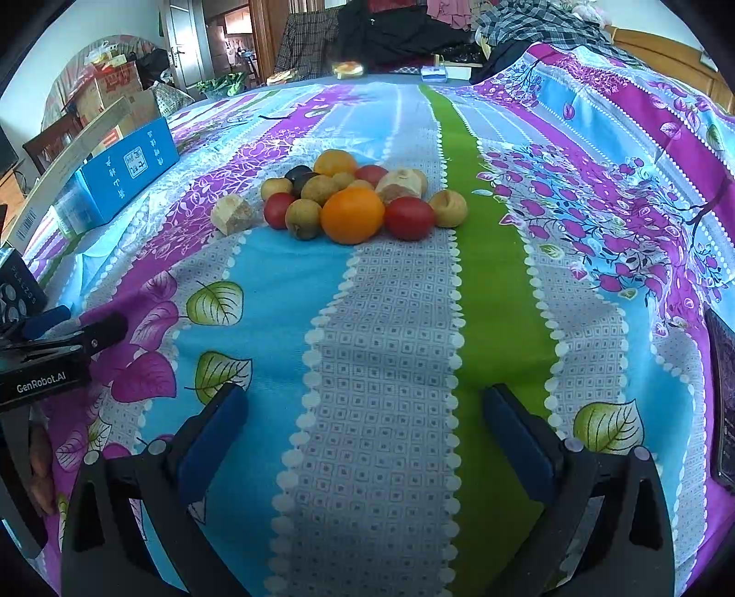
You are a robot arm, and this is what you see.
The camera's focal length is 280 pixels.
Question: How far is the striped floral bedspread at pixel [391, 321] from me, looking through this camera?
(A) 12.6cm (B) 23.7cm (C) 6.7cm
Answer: (A) 12.6cm

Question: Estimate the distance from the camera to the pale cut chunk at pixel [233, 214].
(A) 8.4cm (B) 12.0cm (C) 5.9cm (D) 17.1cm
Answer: (D) 17.1cm

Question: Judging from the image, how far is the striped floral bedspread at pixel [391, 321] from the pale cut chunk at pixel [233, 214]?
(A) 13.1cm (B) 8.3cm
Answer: (A) 13.1cm

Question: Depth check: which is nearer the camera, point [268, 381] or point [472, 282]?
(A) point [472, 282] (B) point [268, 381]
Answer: (B) point [268, 381]

